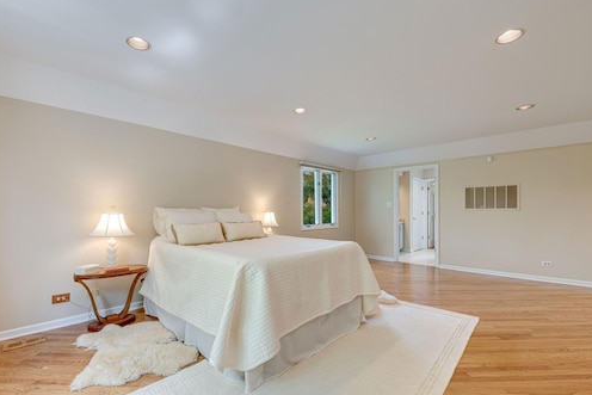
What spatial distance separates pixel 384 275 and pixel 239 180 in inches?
117

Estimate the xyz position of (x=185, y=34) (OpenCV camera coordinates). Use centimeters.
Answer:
(-80, -117, 194)

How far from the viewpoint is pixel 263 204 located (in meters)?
4.43

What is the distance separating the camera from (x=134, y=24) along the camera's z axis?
184cm

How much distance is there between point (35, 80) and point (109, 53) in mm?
853

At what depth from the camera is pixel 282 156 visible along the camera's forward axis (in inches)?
188

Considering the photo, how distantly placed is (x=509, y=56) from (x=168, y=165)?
3521mm

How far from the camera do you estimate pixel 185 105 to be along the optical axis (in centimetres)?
326

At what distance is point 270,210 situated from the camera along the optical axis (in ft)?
14.9

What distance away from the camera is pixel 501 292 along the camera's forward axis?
3696 millimetres

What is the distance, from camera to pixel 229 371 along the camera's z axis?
169 cm

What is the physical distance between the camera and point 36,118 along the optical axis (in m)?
2.37

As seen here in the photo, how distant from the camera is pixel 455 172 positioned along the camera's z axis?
5226 millimetres

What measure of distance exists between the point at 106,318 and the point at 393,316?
2.89 metres

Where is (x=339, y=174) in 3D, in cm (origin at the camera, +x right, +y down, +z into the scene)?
(95, -49, 617)

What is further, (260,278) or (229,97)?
(229,97)

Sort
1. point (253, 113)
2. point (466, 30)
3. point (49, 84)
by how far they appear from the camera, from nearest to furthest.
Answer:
point (466, 30) → point (49, 84) → point (253, 113)

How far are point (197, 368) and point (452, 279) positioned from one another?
4.13 meters

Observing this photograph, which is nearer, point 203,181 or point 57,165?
point 57,165

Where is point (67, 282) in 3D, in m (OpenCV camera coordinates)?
(-2.26, 0.84, 2.46)

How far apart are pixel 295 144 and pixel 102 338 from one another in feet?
12.6

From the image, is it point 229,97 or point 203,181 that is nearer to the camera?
point 229,97

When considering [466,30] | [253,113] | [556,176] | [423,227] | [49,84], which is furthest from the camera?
[423,227]
